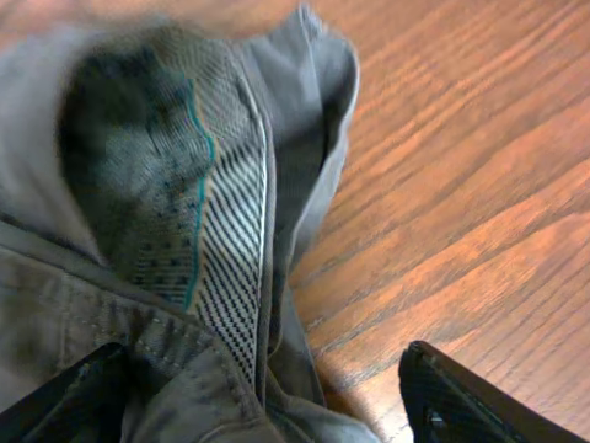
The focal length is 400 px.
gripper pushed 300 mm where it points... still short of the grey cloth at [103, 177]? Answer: no
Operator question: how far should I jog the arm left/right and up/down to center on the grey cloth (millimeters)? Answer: left 74 mm, up 10 mm
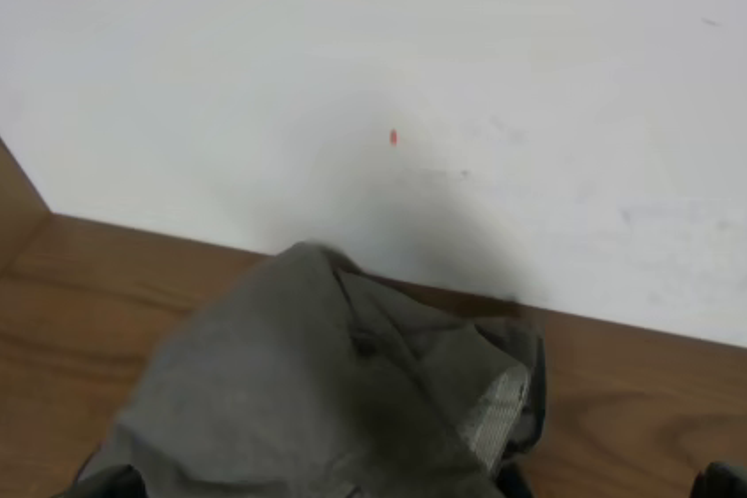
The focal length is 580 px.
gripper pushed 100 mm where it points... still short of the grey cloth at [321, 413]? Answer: yes
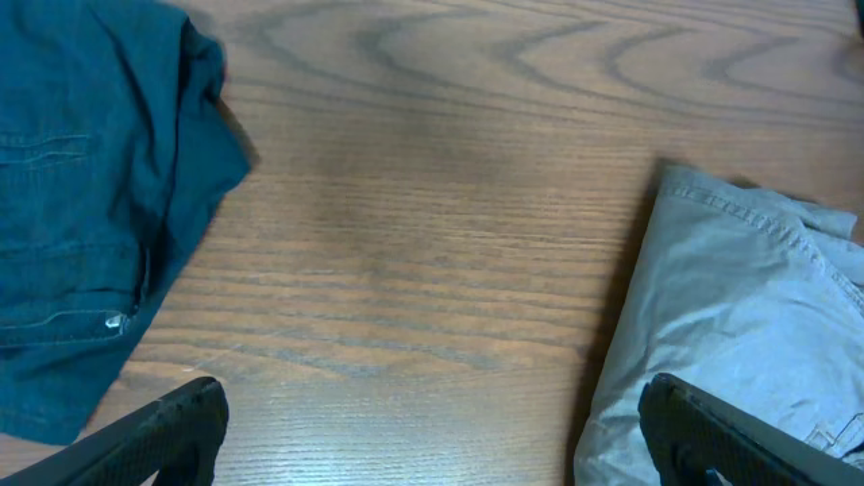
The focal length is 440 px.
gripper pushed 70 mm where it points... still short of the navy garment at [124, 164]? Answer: yes
